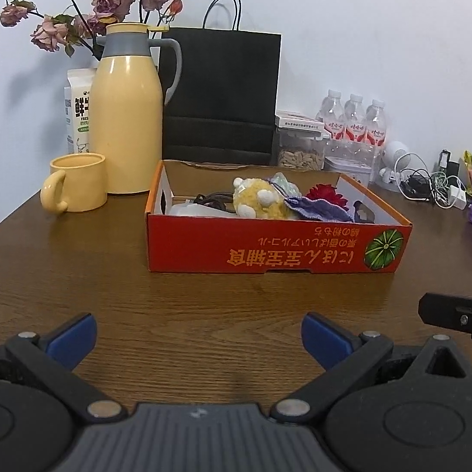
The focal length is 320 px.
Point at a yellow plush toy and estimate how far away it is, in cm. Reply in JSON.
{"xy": [255, 198], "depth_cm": 37.6}
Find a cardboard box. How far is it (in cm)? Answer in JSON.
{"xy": [181, 244], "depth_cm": 33.8}
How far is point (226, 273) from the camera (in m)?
0.360
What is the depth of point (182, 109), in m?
0.650
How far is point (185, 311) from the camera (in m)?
0.304
